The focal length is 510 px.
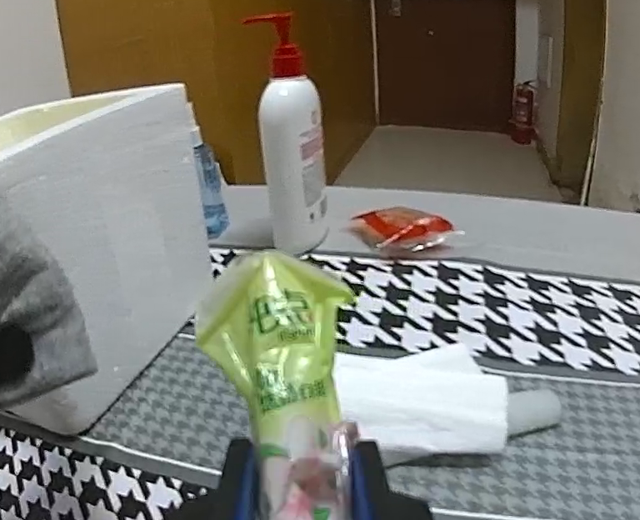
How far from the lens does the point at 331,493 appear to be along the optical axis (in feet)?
0.321

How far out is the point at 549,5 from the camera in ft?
8.844

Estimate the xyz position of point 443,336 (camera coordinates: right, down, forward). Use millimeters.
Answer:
(81, 48, 323)

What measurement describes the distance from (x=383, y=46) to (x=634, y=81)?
2.522 metres

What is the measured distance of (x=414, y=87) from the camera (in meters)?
3.704

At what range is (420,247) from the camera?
0.412 m

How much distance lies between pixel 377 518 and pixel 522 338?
0.262m

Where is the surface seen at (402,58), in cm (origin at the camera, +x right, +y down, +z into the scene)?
(62.5, -152.7, 361.7)

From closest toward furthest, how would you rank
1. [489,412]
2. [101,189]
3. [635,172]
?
[489,412] → [101,189] → [635,172]

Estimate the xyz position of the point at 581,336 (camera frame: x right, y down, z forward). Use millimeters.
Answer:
(178, 47, 313)

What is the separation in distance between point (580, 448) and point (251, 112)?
1.606 m

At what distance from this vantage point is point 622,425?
0.239 metres

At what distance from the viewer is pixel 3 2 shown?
1.192 metres

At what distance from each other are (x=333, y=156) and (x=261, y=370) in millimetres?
2716

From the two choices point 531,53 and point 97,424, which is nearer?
point 97,424

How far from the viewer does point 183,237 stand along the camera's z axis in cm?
33.7

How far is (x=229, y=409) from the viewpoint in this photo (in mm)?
274

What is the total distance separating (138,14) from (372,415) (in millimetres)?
1529

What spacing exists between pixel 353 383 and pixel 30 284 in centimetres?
16.8

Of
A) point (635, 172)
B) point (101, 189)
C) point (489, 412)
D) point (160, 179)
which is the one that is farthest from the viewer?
point (635, 172)

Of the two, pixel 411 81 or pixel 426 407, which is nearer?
pixel 426 407

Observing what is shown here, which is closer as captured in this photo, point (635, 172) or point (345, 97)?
point (635, 172)

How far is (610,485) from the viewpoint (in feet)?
0.675
